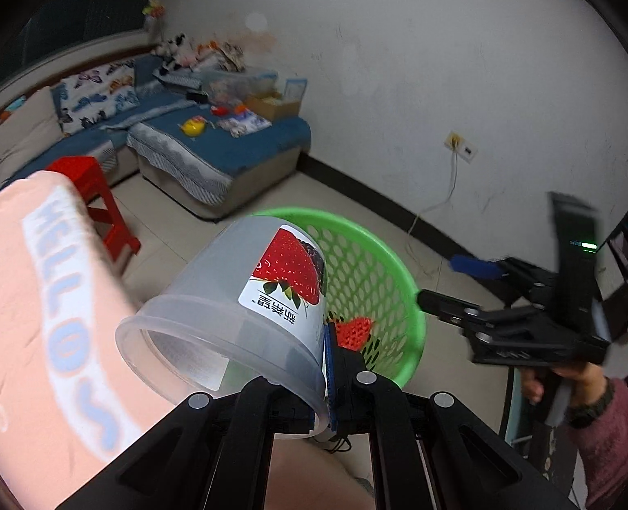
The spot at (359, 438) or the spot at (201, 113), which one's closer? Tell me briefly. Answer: It looks like the spot at (359, 438) is nearer.
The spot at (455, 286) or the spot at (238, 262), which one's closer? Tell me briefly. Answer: It looks like the spot at (238, 262) is nearer.
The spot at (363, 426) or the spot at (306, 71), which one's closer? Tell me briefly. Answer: It looks like the spot at (363, 426) is nearer.
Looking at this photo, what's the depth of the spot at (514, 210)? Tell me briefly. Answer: Roughly 1.036m.
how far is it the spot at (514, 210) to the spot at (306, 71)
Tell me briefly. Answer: roughly 1.399m
